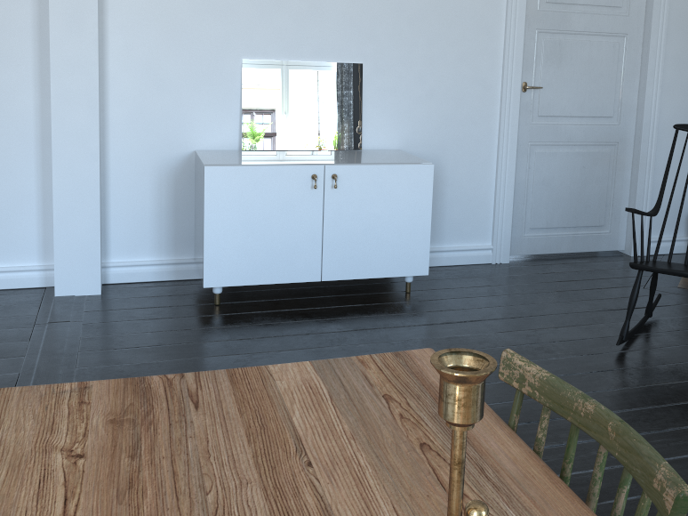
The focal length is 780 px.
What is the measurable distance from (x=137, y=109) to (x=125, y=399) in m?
3.04

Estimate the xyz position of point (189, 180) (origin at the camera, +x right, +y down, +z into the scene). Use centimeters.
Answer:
(-85, -43, 437)

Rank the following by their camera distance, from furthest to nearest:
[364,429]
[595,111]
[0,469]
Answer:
[595,111], [364,429], [0,469]

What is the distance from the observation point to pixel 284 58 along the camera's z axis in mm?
4325

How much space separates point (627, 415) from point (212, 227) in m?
2.08

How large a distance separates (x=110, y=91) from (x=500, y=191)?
7.81 ft

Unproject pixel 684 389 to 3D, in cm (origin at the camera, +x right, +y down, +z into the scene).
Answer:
(140, 54, 324)

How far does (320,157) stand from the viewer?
8.55 m

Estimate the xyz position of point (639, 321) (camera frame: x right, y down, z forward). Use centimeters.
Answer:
(147, 32, 390)

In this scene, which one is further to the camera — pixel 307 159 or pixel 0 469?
pixel 307 159

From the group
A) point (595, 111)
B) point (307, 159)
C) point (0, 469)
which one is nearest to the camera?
point (0, 469)

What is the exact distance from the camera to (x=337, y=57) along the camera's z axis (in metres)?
4.40

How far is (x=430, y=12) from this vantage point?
176 inches

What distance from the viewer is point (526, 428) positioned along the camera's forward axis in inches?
114

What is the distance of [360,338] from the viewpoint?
146 inches

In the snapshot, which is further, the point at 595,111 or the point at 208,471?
the point at 595,111

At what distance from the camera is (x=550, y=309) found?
4169mm

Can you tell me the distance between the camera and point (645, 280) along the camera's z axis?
15.5ft

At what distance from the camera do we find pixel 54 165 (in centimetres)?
398

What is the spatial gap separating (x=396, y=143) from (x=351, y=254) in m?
0.87

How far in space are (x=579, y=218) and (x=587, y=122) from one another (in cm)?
64

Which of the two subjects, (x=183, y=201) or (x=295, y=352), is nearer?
(x=295, y=352)

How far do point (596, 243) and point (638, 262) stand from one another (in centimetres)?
165
